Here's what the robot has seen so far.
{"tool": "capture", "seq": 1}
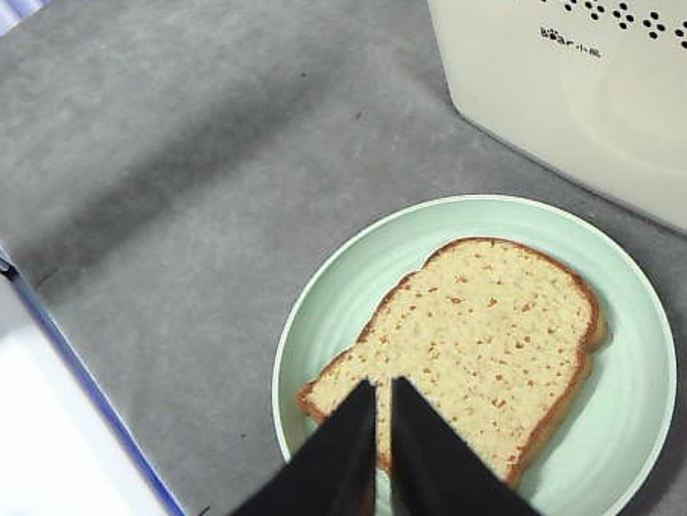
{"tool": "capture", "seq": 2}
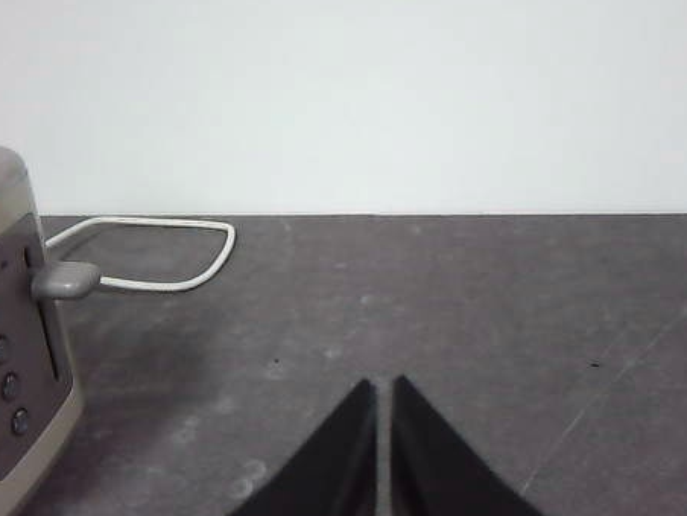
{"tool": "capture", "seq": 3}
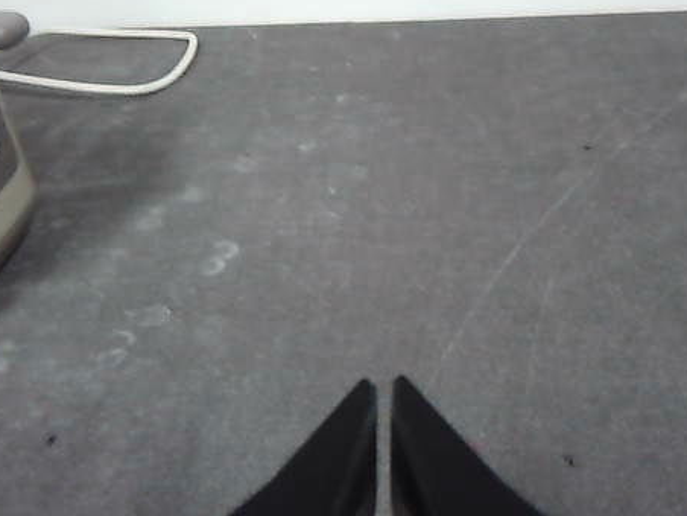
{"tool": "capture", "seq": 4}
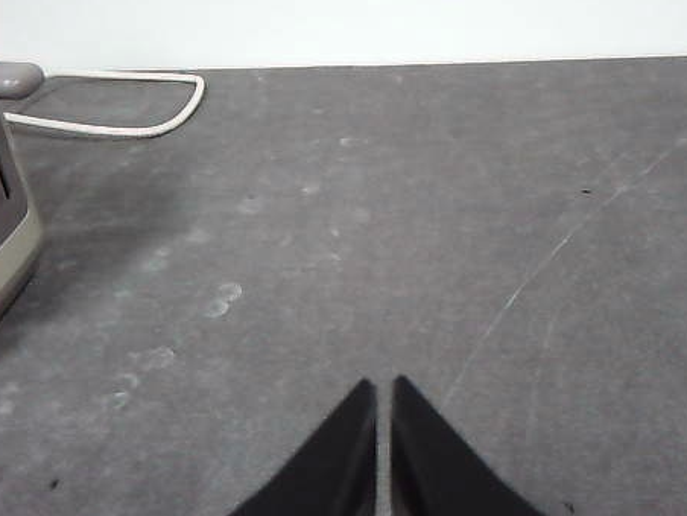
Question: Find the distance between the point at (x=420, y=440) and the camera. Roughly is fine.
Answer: 96 millimetres from the camera.

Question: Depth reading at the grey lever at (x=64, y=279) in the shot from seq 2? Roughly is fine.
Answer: Maybe 360 millimetres.

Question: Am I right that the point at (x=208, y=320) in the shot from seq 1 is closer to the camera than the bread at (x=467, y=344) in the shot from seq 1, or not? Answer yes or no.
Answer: no

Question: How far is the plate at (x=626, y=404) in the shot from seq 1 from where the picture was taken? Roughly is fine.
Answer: It's about 325 millimetres away.

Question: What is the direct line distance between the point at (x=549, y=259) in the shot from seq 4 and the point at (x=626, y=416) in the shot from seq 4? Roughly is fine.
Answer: It comes to 120 millimetres.

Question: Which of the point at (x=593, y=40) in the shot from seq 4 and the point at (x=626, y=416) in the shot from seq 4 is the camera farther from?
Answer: the point at (x=593, y=40) in the shot from seq 4

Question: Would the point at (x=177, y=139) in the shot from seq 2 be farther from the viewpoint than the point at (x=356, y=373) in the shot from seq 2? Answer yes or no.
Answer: yes

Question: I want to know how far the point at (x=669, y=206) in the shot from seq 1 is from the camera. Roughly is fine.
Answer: It's roughly 338 millimetres from the lens.

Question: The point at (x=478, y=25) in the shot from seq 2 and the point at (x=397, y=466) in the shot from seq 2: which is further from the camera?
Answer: That's the point at (x=478, y=25) in the shot from seq 2.

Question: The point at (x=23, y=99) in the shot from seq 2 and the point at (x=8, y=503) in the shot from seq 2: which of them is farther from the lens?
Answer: The point at (x=23, y=99) in the shot from seq 2 is more distant.

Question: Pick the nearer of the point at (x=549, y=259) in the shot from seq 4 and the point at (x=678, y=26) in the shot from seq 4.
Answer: That would be the point at (x=549, y=259) in the shot from seq 4.

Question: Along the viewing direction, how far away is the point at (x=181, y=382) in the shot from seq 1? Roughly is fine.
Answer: It's about 417 millimetres away.

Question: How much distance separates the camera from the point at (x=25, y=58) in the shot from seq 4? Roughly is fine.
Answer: 728 millimetres or so.

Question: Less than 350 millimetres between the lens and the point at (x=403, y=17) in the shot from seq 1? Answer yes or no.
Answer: no

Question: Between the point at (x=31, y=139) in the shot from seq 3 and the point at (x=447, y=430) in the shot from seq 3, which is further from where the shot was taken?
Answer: The point at (x=31, y=139) in the shot from seq 3 is farther.

